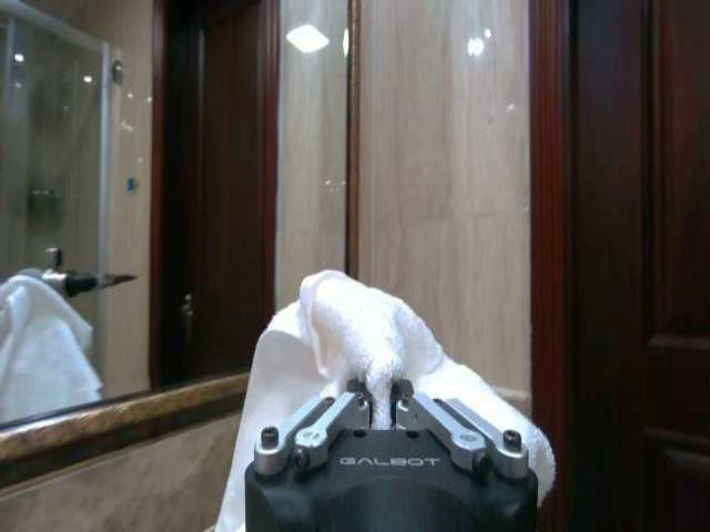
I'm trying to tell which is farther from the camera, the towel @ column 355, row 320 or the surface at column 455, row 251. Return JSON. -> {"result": "surface at column 455, row 251"}
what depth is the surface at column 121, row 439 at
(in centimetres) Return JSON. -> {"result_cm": 45.6}
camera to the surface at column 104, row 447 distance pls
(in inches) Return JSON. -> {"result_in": 17.4}
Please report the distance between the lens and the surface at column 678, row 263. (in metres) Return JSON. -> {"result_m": 0.688}
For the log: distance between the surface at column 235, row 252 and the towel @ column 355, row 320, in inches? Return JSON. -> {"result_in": 51.5}
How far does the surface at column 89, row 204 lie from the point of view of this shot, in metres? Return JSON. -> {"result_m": 1.864}
